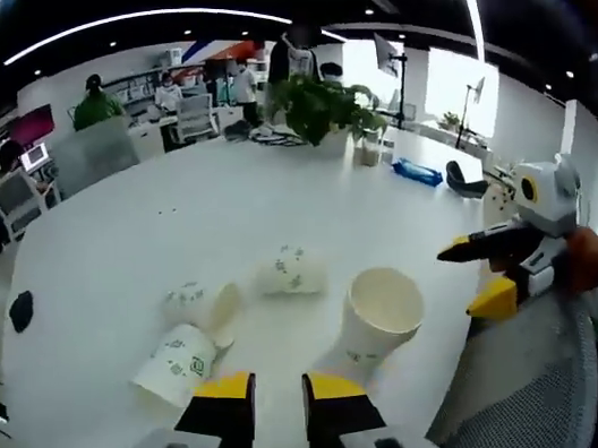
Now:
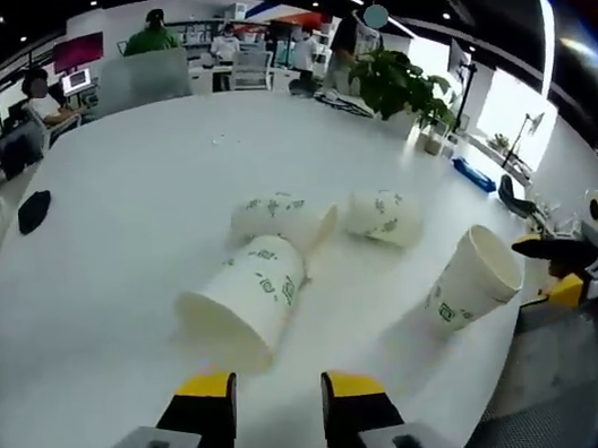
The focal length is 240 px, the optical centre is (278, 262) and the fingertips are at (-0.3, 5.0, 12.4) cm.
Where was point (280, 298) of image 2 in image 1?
[189, 374]
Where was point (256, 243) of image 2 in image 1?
[174, 333]
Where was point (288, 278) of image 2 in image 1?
[195, 358]
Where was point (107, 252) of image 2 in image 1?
[82, 344]
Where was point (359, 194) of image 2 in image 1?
[264, 259]
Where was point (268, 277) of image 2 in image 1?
[177, 362]
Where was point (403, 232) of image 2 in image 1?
[311, 283]
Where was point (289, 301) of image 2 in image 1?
[200, 374]
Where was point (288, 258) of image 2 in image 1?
[194, 342]
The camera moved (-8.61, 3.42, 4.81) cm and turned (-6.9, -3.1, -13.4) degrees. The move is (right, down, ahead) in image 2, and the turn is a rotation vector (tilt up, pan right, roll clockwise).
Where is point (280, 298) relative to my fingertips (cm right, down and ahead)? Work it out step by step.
Match in image 1: (189, 374)
Lens distortion: too large to triangulate
Depth ≈ 14.8 cm
Right of the camera = (x − centre x) × depth ÷ focal length = (280 − 278) × 14.8 ÷ 240 = 0.1 cm
Down from the camera = (y − centre y) × depth ÷ focal length = (298 − 262) × 14.8 ÷ 240 = 2.2 cm
From the fingertips = (right, down, depth) − fingertips = (0.1, 2.2, 14.8) − (-0.3, 5.0, 12.4) = (0.4, -2.8, 2.4) cm
If I closed now, would that point be between the fingertips? no
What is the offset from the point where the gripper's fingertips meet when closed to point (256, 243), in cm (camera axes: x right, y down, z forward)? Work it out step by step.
Match in image 1: (174, 333)
Lens distortion: too large to triangulate
Depth ≈ 17.5 cm
Right of the camera = (x − centre x) × depth ÷ focal length = (256 − 278) × 17.5 ÷ 240 = -1.6 cm
Down from the camera = (y − centre y) × depth ÷ focal length = (243 − 262) × 17.5 ÷ 240 = -1.4 cm
From the fingertips = (right, down, depth) − fingertips = (-1.6, -1.4, 17.5) − (-0.3, 5.0, 12.4) = (-1.3, -6.4, 5.1) cm
If I closed now, would that point be between the fingertips? no
